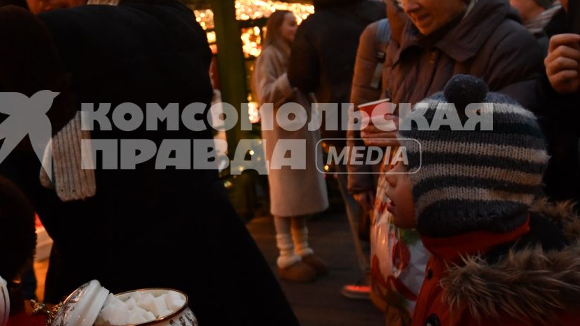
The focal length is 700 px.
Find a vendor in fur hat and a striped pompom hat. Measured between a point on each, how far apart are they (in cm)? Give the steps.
Vendor in fur hat: pixel (140, 209), depth ≈ 141.1 cm
Striped pompom hat: pixel (472, 159), depth ≈ 121.2 cm
Difference in the image plane ≈ 60.7 cm
Depth difference = 141.1 − 121.2 = 19.9 cm
Total distance = √(difference in the image plane² + depth difference²) = √(60.7² + 19.9²) = 63.9 cm
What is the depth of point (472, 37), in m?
1.81
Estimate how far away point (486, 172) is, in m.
1.21
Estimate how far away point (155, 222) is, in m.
1.42
